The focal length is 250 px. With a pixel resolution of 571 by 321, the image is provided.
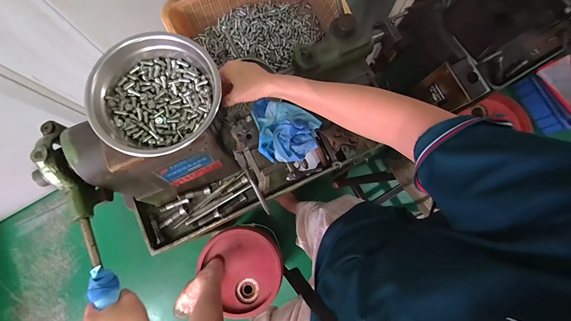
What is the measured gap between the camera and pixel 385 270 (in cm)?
29.2

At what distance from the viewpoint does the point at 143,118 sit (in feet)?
1.191

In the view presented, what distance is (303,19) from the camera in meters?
0.710

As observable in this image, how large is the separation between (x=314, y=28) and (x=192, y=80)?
47.5cm

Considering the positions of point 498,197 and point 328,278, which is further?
point 328,278

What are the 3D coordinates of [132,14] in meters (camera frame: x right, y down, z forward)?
(-0.397, -0.379, 0.655)

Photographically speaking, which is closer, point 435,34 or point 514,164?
point 514,164

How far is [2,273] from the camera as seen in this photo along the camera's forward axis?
1.247 meters

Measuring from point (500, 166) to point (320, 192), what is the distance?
110.0 cm

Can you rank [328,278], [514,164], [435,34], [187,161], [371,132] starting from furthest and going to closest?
[435,34]
[187,161]
[328,278]
[371,132]
[514,164]

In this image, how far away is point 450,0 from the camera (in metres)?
0.753

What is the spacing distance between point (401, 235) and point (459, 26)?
0.764 m

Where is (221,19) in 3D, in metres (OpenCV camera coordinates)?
(-0.168, -0.372, 0.666)

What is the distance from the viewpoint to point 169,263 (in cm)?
134.6

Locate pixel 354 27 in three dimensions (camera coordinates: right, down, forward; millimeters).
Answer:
(126, -243, 460)

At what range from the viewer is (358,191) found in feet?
3.816

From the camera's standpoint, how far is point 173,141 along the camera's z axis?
357 millimetres

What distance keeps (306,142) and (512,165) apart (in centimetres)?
28.9

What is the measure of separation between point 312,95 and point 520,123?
1.179 m

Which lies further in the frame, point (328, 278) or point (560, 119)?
point (560, 119)

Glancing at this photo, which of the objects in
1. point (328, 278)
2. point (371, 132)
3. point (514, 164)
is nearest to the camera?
point (514, 164)

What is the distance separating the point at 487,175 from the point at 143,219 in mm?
666

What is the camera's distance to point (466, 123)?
0.826 feet
